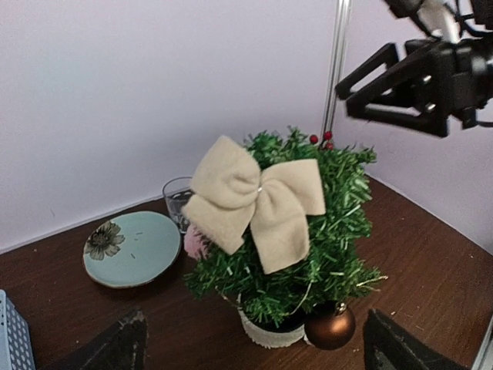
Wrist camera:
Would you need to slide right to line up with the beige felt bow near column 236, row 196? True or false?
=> false
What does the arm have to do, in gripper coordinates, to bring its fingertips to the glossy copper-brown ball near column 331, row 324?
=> right 6.6 centimetres, down 9.7 centimetres, forward 7.1 centimetres
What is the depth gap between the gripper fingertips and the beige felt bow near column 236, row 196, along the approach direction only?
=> about 8.8 centimetres
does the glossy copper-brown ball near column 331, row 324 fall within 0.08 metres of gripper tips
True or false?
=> false
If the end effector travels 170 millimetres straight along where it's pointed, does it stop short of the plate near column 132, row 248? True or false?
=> true
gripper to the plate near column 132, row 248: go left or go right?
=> left
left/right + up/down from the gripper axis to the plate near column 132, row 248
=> left 23.4 centimetres, down 19.6 centimetres
